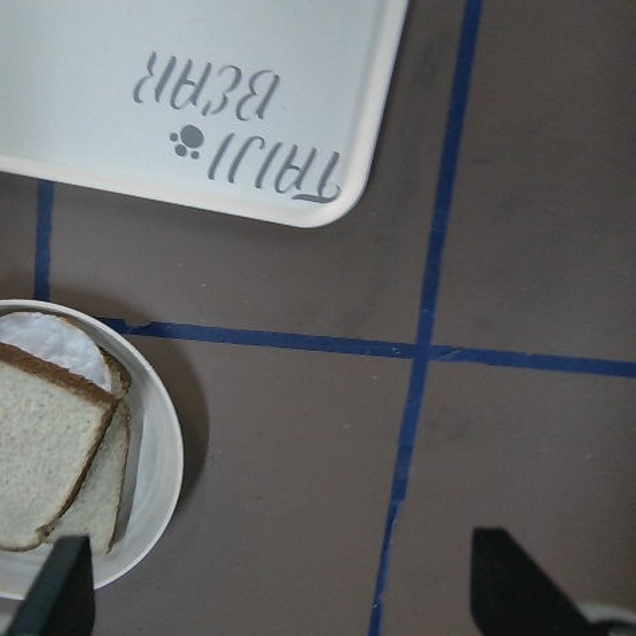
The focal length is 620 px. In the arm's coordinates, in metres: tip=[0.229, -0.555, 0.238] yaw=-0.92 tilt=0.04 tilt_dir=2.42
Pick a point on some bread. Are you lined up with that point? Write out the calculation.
Bread: pixel (12, 451)
Spot straight below the gripper: (265, 366)
Offset right in the picture ≈ -0.154 m
Offset up in the picture ≈ -0.044 m
Picture right, in the arm's axes = (cos(yaw), sin(yaw)) = (cos(-0.92), sin(-0.92)) = (0.606, -0.796)
Picture up, in the arm's axes = (-sin(yaw), cos(yaw)) = (0.796, 0.606)
Move = offset right × picture right + offset up × picture up = -0.154 × (0.606, -0.796) + (-0.044) × (0.796, 0.606) = (-0.128, 0.096) m
New position = tip + move = (0.229, -0.555) + (-0.128, 0.096) = (0.101, -0.459) m
Distance to move = √((-0.128)² + 0.096²) = 0.160 m
Lined up (within 0.02 m)? 0.160 ≥ 0.02, so no
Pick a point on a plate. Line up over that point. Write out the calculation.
Plate: pixel (158, 457)
Spot straight below the gripper: (265, 366)
Offset right in the picture ≈ -0.071 m
Offset up in the picture ≈ -0.059 m
Picture right, in the arm's axes = (cos(yaw), sin(yaw)) = (cos(-0.92), sin(-0.92)) = (0.606, -0.796)
Picture up, in the arm's axes = (-sin(yaw), cos(yaw)) = (0.796, 0.606)
Move = offset right × picture right + offset up × picture up = -0.071 × (0.606, -0.796) + (-0.059) × (0.796, 0.606) = (-0.090, 0.021) m
New position = tip + move = (0.229, -0.555) + (-0.090, 0.021) = (0.139, -0.534) m
Distance to move = √((-0.090)² + 0.021²) = 0.092 m
Lined up before the move (within 0.02 m)? 0.092 ≥ 0.02, so no
